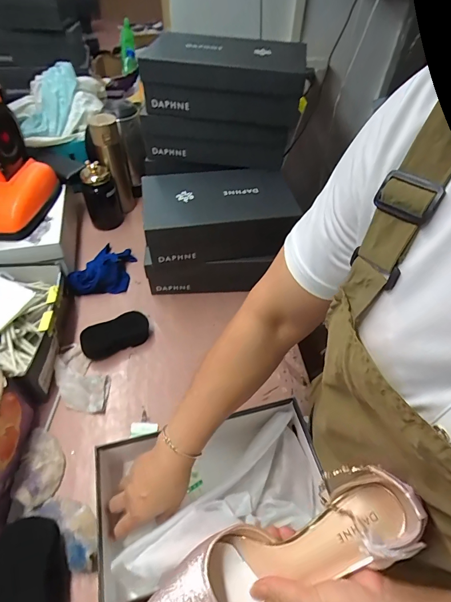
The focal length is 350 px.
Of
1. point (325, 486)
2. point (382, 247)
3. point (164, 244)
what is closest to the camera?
point (382, 247)

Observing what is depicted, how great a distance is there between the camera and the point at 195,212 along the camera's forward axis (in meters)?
0.65

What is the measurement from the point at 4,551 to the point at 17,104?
0.94 meters

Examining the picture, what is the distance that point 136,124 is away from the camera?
90.7cm

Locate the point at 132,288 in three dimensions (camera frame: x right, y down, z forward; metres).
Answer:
(-0.205, -0.028, 0.767)

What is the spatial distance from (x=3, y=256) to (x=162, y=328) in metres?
0.34

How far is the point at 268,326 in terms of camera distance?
38.7 centimetres

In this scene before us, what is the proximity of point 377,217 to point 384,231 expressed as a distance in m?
0.01

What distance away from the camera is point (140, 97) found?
1.04 metres

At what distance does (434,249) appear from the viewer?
0.22m

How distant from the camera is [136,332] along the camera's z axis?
0.67 m

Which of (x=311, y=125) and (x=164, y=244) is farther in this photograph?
(x=311, y=125)

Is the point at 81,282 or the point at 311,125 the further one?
the point at 311,125

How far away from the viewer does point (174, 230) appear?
0.62 meters

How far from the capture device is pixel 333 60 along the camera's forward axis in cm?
84.9

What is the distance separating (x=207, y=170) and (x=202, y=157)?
0.03m

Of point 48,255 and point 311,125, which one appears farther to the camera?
point 311,125

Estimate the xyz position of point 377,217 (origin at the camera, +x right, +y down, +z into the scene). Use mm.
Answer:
(107, -58, 246)

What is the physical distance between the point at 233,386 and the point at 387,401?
0.19m

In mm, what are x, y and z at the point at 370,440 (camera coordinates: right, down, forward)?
(134, 129, 323)

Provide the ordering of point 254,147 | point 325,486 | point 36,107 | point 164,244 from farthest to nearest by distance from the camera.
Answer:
1. point 36,107
2. point 254,147
3. point 164,244
4. point 325,486

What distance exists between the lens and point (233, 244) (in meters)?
0.68

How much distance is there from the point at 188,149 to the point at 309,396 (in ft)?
1.79
